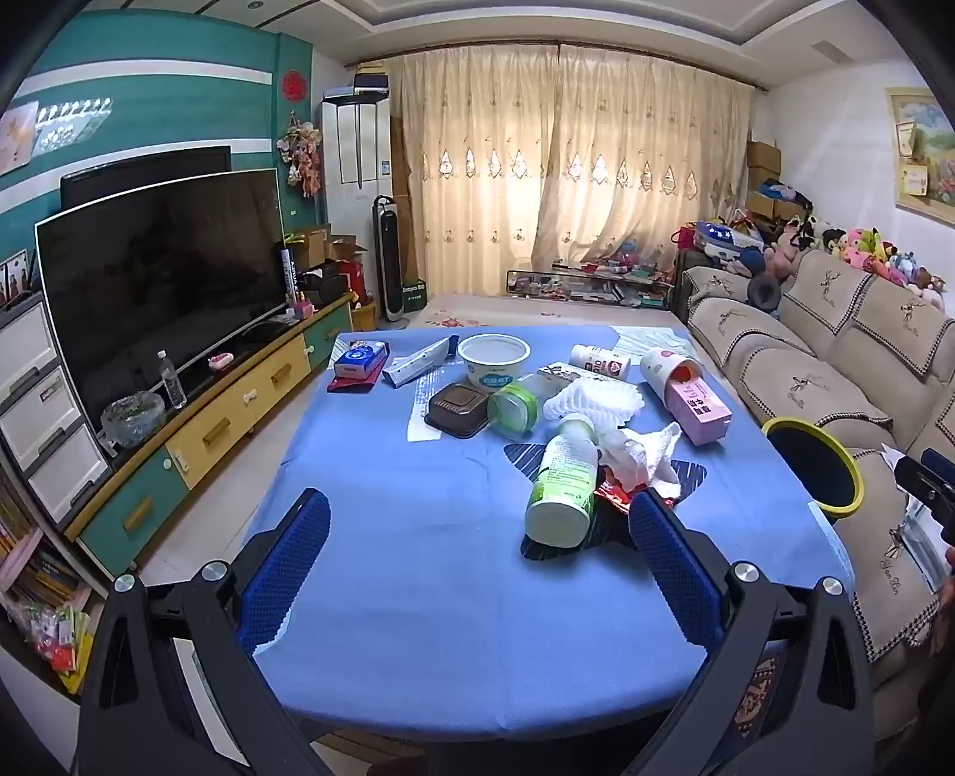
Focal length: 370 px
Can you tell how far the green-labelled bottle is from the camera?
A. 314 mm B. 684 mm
A
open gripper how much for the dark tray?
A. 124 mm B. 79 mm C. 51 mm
B
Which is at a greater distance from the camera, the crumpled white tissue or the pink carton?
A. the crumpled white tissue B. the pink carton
B
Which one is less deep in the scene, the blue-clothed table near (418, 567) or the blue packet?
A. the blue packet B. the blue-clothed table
B
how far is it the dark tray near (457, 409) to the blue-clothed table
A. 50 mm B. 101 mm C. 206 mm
C
